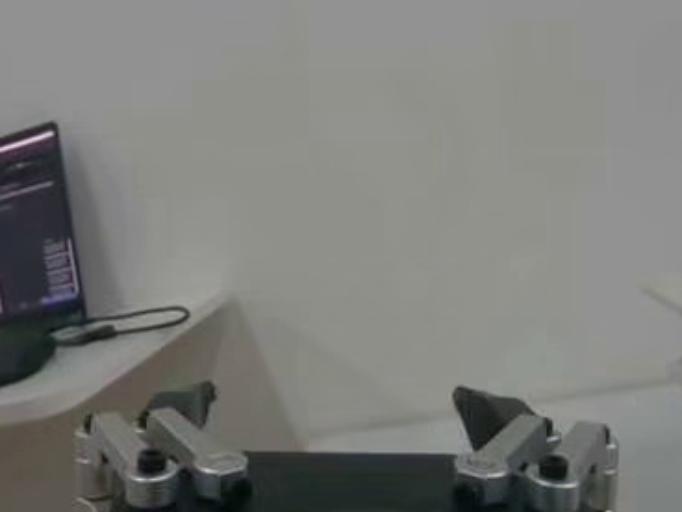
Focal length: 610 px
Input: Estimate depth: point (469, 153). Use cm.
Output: about 69 centimetres
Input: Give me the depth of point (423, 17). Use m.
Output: about 0.68 metres
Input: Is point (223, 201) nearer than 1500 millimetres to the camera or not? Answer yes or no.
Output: yes
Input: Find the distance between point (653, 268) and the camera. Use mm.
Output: about 673 millimetres
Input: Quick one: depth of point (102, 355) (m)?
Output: about 0.54 metres
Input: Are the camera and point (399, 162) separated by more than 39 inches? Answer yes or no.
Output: no
